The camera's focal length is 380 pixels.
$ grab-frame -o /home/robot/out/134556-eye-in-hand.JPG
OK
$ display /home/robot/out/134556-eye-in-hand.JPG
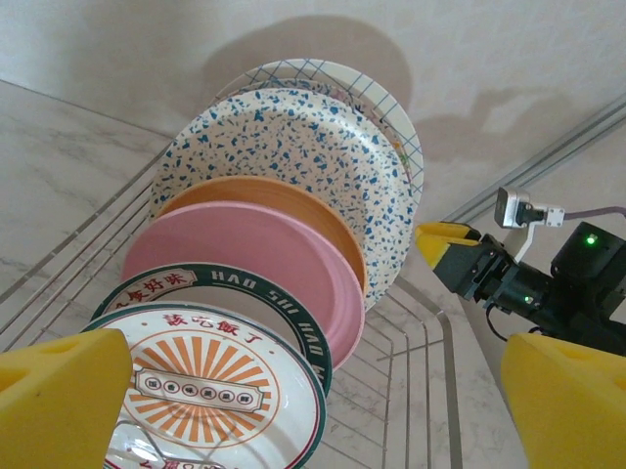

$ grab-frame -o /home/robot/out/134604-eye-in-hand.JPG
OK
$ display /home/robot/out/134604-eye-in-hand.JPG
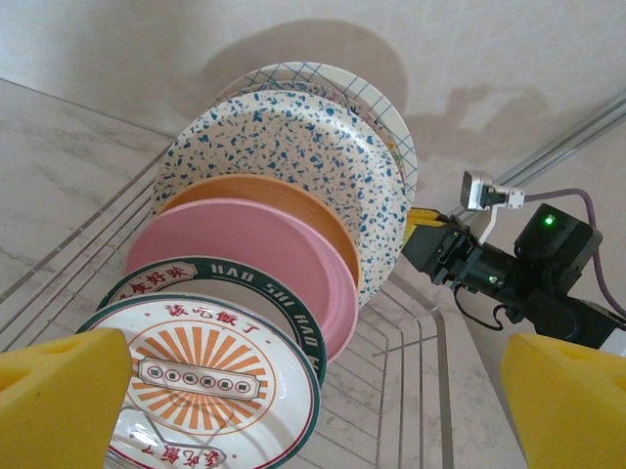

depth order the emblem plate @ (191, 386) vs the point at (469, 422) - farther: the point at (469, 422)
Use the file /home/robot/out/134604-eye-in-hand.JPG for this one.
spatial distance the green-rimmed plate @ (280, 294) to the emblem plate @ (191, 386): 3.8 inches
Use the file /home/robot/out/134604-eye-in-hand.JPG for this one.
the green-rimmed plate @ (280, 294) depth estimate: 10.8 inches
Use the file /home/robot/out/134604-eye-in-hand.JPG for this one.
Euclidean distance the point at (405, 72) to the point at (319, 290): 13.8 inches
